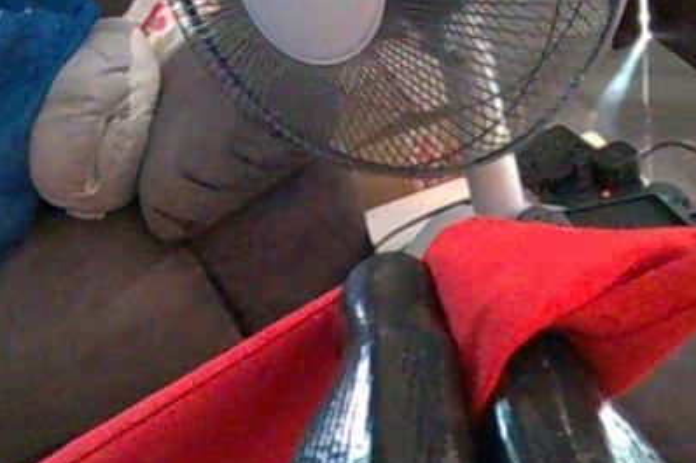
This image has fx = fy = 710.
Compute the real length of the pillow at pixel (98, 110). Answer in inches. 9.6 inches
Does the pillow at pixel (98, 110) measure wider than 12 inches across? No
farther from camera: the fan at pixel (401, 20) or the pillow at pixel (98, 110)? The pillow
